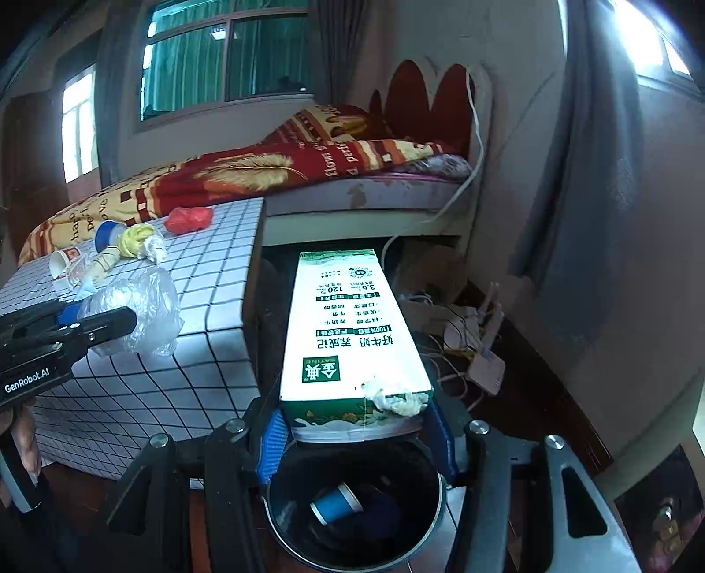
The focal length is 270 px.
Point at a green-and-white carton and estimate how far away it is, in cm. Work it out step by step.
Pixel: (351, 349)
Endpoints: (285, 348), (413, 343)
Apparent size = √((413 − 285)² + (348 − 343)²) = 128 px
Real size ≈ 5.1 cm
Depth = focal length × real size / apparent size = 270 × 5.1 / 128 = 10.8 cm
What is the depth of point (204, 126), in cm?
154.8
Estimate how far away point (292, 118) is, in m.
1.532
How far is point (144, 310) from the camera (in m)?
0.140
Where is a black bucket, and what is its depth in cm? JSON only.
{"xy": [392, 468], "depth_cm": 40.5}
